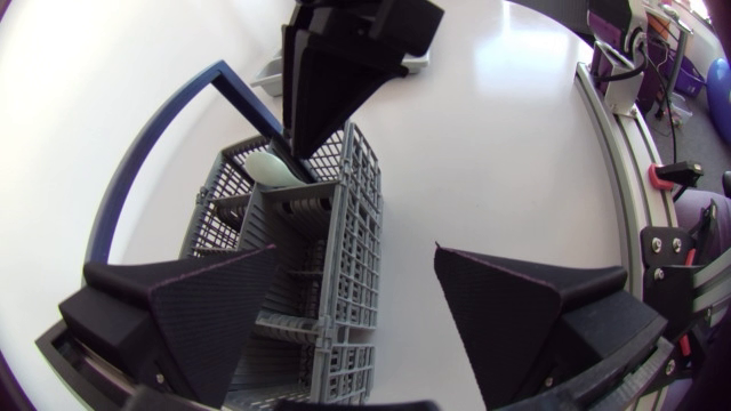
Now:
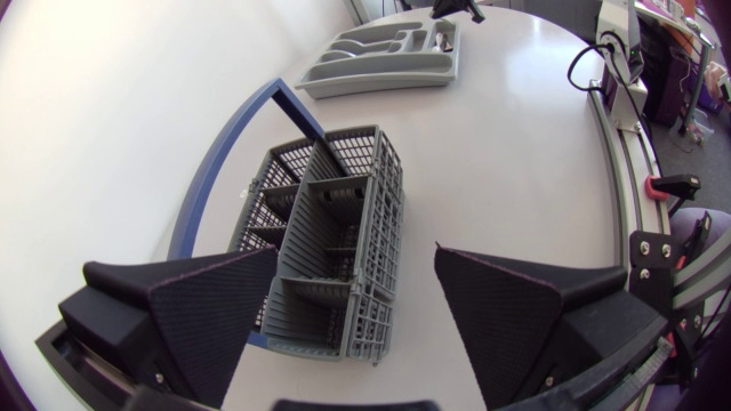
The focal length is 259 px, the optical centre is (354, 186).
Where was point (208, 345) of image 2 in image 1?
on the gripper
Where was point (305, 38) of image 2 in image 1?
[263, 31]
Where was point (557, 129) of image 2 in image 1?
[545, 117]
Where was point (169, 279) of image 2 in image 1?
on the gripper
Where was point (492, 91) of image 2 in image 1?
[470, 78]
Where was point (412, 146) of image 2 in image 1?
[383, 142]
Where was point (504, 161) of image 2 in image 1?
[490, 155]
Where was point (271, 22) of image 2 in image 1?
[227, 16]
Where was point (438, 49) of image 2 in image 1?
hidden
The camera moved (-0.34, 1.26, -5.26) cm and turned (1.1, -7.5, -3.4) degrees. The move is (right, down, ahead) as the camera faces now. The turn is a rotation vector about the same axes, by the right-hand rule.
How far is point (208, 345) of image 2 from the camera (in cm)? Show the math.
Match in image 1: it moves with the camera, so can't triangulate
Depth by eye ≈ 5.4 cm
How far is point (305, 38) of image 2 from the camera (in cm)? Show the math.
Match in image 1: (263, 31)
Lens distortion: too large to triangulate
Depth by eye ≈ 92.4 cm
